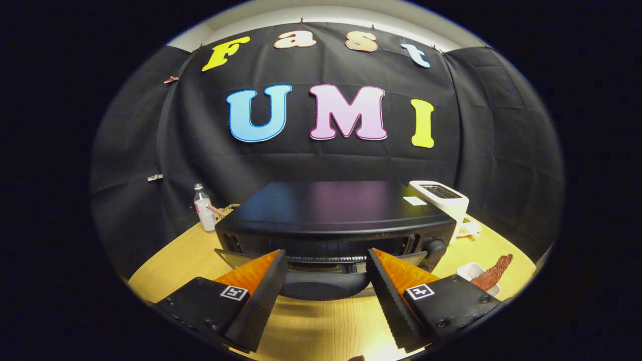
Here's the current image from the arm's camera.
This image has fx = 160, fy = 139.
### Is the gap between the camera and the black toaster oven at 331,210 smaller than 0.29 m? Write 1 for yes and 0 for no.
1

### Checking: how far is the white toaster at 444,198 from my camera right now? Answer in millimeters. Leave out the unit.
335

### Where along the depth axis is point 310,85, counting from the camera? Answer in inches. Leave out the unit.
24.3

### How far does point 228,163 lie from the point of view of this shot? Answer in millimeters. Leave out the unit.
676

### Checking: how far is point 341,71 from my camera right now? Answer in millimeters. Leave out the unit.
605

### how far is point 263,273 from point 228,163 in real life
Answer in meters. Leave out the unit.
0.737

